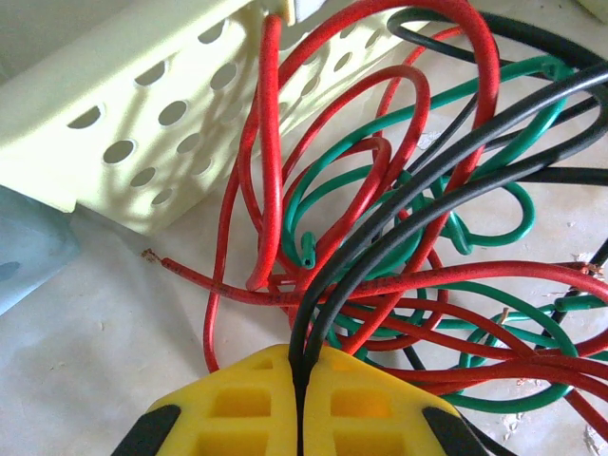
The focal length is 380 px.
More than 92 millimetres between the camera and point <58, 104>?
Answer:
No
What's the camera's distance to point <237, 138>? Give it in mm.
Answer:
114 millimetres
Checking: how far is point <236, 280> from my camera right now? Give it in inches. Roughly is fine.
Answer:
5 inches
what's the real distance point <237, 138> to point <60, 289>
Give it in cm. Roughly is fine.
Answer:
8 centimetres
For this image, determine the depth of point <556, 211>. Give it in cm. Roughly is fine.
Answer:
14 centimetres
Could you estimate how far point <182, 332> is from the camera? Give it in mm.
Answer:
123 millimetres
